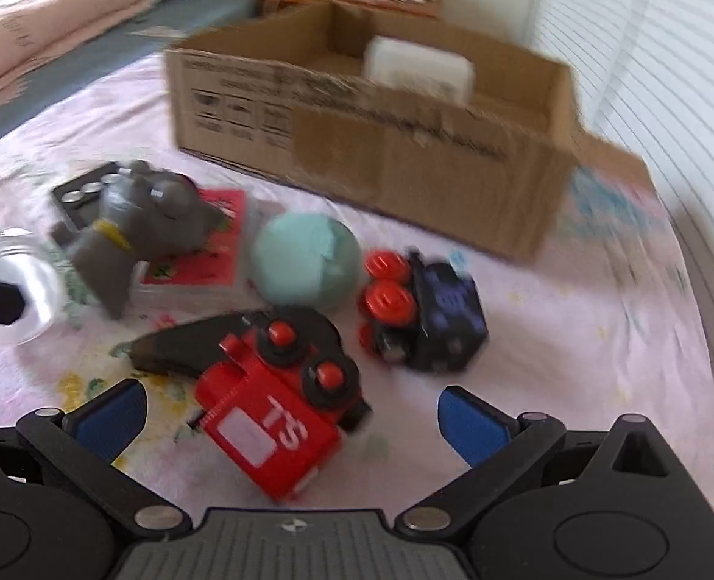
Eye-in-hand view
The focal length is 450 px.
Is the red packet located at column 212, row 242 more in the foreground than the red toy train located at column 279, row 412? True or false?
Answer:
false
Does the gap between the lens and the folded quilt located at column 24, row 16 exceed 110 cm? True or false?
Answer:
false
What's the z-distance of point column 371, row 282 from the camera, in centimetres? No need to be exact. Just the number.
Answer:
19
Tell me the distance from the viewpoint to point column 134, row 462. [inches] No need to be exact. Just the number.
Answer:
6
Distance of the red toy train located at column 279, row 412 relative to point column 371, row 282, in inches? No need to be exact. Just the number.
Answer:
3
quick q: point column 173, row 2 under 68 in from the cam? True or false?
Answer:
true
